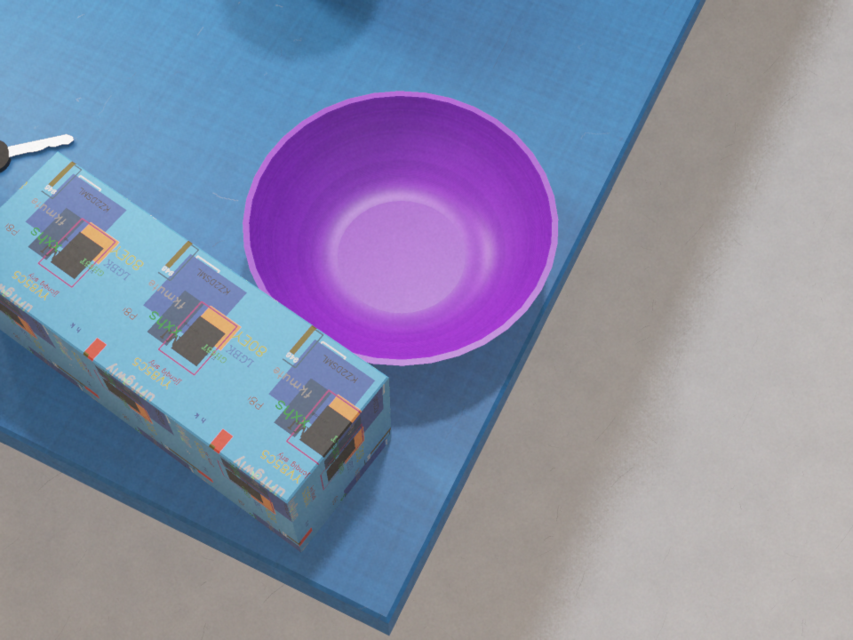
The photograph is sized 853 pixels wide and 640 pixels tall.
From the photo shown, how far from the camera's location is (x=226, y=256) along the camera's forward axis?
65.5 centimetres

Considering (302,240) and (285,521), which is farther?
(302,240)

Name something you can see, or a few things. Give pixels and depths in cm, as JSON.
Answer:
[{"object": "box", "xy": [187, 351], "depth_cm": 54.8}]

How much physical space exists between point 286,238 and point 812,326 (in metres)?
0.93

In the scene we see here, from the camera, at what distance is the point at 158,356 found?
21.54 inches

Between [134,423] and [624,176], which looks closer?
[134,423]

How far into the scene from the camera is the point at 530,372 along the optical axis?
1.39 m

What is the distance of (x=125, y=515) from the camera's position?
1319 mm

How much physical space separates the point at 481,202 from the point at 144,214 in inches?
6.93

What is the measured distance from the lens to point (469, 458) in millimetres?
610

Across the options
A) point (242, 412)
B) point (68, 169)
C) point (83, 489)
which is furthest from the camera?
point (83, 489)

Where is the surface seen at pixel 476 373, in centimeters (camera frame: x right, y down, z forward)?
(2.5, 2.6, 62.8)

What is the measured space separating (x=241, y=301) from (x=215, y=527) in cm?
11.1

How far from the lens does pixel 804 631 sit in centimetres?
127.5

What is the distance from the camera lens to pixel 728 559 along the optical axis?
51.41 inches

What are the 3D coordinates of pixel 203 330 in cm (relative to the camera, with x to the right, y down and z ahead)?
(-9.6, 0.4, 55.3)

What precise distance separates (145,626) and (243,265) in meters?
0.73

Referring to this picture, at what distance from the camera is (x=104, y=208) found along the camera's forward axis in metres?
0.58
